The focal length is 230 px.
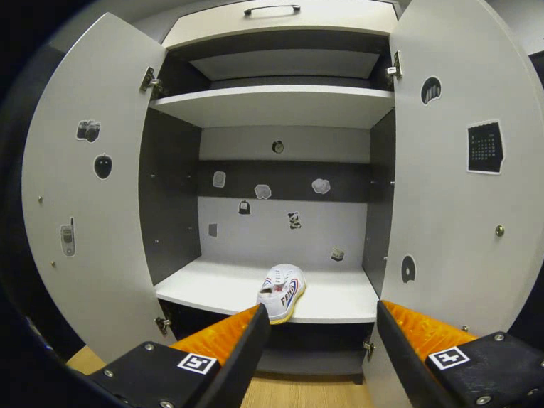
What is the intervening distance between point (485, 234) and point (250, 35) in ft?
1.74

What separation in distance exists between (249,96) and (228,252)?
1.623 ft

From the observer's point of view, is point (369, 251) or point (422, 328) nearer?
point (422, 328)

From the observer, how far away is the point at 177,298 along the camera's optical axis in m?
0.41

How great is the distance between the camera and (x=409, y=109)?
23.0 centimetres

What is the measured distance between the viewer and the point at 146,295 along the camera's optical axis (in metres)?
0.40

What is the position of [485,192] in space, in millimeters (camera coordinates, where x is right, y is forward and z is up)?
(145, 103, 9)

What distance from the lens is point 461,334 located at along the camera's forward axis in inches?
2.55

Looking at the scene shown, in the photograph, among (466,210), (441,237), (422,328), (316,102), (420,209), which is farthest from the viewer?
(316,102)

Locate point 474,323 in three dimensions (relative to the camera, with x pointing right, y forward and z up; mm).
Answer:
(137, 89, -102)

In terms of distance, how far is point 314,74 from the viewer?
0.54 metres

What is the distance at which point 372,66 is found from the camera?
0.43 metres

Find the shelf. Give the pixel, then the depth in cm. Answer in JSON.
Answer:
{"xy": [218, 286], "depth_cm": 48.0}

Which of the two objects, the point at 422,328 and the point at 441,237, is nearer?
the point at 422,328

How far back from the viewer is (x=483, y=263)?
0.323 feet

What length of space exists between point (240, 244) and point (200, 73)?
582 mm

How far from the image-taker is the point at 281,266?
1.723ft

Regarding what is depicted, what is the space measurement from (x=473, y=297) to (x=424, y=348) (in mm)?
80
